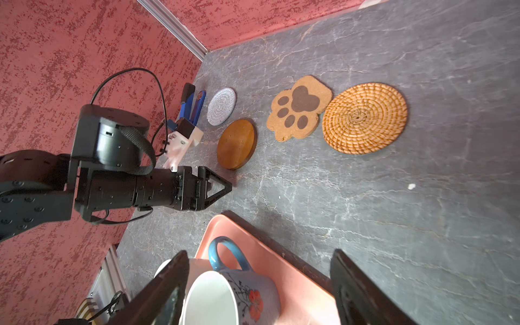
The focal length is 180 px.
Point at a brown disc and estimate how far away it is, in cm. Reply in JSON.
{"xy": [237, 142], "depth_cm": 39.6}
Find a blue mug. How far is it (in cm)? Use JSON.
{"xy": [233, 291], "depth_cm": 18.0}
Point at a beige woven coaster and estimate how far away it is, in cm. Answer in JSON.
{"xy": [365, 115], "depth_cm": 25.8}
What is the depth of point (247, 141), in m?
0.38
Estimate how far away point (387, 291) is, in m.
0.19
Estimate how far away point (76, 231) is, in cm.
55.6
